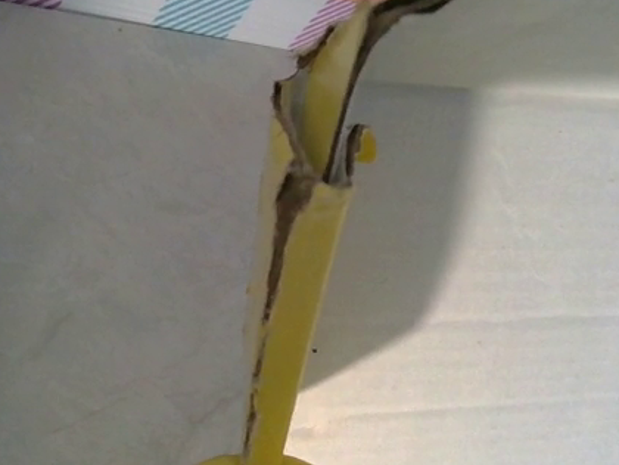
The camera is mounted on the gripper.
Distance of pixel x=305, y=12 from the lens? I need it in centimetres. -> 61.3 centimetres
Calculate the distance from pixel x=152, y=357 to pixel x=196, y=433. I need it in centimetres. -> 5.8 centimetres
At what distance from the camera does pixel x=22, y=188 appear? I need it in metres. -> 0.369 metres
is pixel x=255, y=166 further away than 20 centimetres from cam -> Yep
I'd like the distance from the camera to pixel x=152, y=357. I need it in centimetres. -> 37.6 centimetres
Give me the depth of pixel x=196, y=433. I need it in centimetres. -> 37.3 centimetres
